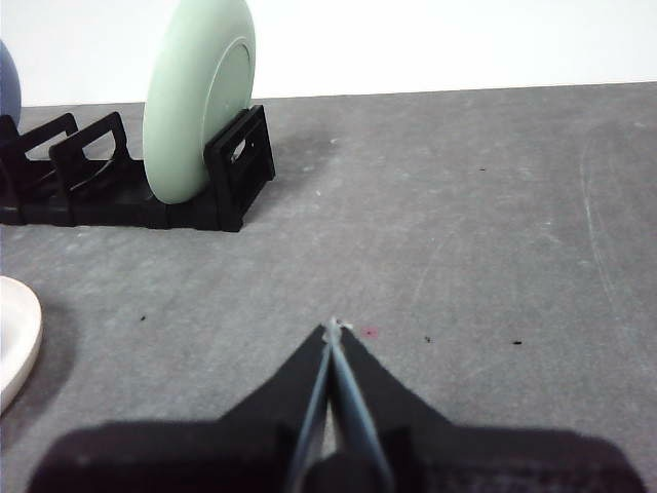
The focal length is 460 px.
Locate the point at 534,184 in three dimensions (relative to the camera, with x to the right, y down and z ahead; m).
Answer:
(0.185, -0.057, 0.436)

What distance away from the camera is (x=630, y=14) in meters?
0.610

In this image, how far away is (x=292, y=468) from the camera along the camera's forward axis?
71 millimetres

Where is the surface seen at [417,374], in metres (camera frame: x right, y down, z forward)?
(0.046, 0.074, 0.264)

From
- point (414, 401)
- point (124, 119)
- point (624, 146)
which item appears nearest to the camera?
point (414, 401)

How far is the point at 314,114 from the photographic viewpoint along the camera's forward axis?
660mm

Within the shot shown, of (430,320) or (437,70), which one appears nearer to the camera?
(430,320)

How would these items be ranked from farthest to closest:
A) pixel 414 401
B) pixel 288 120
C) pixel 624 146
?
pixel 288 120, pixel 624 146, pixel 414 401

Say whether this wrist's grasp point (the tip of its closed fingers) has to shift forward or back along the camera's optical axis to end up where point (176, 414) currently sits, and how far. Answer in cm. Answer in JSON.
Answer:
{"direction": "forward", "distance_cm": 12.1}

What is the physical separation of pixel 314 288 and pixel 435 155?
0.251 m

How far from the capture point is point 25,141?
44.3cm

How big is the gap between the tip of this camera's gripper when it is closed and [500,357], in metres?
0.169

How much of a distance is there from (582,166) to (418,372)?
0.309 metres

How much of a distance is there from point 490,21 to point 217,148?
1.539 ft

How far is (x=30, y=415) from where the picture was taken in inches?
10.33

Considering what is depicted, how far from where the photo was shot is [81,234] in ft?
1.410

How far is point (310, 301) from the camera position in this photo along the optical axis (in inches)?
12.78

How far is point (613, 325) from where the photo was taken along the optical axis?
28.2 cm

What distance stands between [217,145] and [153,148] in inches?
2.12

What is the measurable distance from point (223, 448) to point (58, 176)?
1.473 feet

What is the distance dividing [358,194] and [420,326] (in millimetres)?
190

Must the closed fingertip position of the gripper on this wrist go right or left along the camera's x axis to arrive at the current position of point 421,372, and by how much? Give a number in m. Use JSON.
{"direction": "right", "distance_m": 0.048}

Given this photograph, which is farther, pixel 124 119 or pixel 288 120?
pixel 124 119

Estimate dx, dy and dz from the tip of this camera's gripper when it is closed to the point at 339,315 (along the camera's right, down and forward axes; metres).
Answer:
(0.002, 0.022, 0.176)

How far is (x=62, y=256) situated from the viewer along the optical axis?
0.401 meters

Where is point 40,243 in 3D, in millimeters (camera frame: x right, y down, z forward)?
(-268, -1, 421)

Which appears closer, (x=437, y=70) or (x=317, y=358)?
(x=317, y=358)
